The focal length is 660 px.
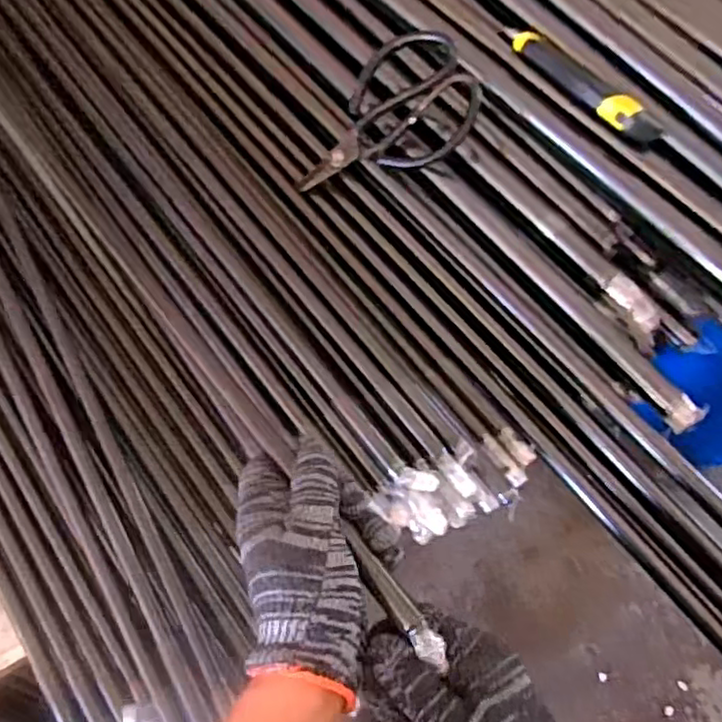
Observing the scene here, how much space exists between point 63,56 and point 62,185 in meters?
0.128

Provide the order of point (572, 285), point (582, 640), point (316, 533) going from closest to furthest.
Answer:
point (316, 533), point (572, 285), point (582, 640)

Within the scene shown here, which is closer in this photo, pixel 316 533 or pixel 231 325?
pixel 316 533

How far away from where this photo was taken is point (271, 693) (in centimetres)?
28.9

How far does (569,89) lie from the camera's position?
58.4cm

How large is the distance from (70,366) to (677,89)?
52.3 cm

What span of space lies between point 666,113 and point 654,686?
3.583 feet

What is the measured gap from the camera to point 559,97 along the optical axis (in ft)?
1.932

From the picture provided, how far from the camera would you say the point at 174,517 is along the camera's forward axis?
0.459m

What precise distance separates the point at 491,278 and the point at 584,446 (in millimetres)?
157

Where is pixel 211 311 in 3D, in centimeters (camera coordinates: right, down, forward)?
(-12.0, -3.6, 53.4)

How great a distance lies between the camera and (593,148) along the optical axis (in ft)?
1.914

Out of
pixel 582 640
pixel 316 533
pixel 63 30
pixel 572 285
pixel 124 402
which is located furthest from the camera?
pixel 582 640

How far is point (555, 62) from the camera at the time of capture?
1.931 ft

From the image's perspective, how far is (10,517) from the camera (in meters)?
0.456

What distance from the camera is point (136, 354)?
52.2cm

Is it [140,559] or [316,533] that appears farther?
[140,559]

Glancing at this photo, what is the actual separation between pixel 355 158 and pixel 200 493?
12.15 inches

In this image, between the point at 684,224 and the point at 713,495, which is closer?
the point at 713,495

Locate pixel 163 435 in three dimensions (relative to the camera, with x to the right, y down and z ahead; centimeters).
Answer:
(-15.0, 5.9, 49.2)

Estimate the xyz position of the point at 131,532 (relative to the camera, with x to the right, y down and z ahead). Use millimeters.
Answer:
(-159, 120, 439)

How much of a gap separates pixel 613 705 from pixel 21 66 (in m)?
1.337

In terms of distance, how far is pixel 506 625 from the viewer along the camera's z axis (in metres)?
1.303
